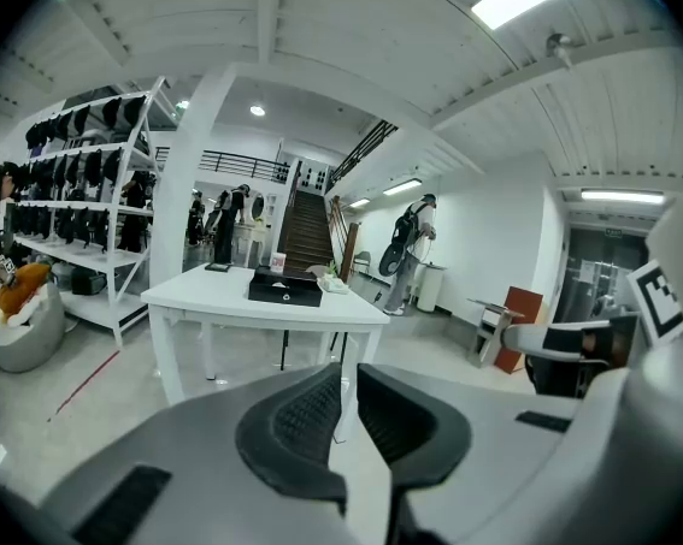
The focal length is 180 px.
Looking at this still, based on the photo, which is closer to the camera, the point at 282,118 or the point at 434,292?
the point at 434,292

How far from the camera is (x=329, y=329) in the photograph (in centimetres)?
59.7

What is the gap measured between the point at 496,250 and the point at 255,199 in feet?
15.109

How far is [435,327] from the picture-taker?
2543mm

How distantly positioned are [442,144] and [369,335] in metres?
2.681

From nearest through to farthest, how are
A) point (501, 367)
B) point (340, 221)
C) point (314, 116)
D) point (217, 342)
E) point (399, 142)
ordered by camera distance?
1. point (217, 342)
2. point (501, 367)
3. point (399, 142)
4. point (340, 221)
5. point (314, 116)

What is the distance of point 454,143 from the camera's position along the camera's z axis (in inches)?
77.09

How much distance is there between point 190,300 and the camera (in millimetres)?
435

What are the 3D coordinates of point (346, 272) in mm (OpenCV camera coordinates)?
(101, 0, 3862)

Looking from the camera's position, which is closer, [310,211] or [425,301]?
[425,301]

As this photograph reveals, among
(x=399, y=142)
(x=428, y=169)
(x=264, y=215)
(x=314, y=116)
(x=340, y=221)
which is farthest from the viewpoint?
(x=314, y=116)

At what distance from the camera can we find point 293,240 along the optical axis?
4.445 meters

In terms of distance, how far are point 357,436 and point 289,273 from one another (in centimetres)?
97.9

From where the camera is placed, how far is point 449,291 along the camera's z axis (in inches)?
108.99

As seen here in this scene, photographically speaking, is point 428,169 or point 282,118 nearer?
point 428,169

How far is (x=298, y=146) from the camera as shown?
6323mm

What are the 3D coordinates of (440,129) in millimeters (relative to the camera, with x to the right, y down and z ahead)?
(1191, -1767, 1719)

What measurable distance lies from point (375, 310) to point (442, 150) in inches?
121.24

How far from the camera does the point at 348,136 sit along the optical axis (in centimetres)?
606.7

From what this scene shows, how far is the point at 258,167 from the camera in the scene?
6.143 meters

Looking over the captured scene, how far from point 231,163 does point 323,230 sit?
15.305ft

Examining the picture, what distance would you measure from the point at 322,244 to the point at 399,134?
3.110 m

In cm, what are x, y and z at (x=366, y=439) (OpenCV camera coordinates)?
(13.5, 94.9, 80.5)
